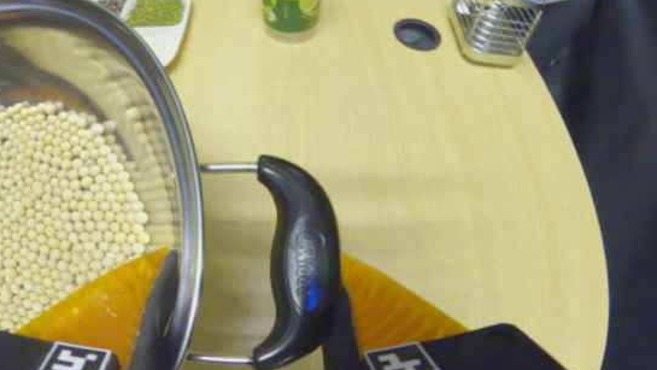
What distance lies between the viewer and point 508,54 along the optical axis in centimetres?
36.2

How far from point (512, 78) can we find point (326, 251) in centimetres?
36.2

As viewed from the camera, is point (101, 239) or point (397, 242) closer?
point (101, 239)

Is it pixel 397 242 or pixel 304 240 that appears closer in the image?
pixel 304 240

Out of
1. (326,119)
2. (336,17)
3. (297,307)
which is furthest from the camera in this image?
(336,17)

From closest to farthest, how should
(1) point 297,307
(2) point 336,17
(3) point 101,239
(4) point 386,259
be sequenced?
(1) point 297,307 < (3) point 101,239 < (4) point 386,259 < (2) point 336,17

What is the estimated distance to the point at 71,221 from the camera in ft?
0.524

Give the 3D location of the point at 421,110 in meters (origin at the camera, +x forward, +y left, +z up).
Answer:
(0.342, -0.086, 0.073)

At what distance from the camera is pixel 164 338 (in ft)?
0.330

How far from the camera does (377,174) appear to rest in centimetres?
30.6

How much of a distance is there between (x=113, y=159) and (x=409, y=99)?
0.263 metres

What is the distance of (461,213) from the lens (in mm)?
300

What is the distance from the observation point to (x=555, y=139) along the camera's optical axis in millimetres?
348

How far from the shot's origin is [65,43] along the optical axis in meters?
0.142

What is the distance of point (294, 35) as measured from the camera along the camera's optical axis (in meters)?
0.350

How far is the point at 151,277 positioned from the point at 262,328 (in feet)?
0.479

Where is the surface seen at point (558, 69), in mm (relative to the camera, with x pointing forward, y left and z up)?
(845, -621, 286)

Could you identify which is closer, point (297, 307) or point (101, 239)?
point (297, 307)

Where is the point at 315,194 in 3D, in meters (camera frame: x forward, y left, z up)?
(0.123, 0.004, -0.004)

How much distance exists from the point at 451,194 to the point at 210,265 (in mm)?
193

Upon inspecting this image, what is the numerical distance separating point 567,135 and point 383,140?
0.691 feet

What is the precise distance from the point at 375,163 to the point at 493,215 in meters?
0.113

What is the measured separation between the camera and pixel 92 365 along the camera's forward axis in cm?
6.3
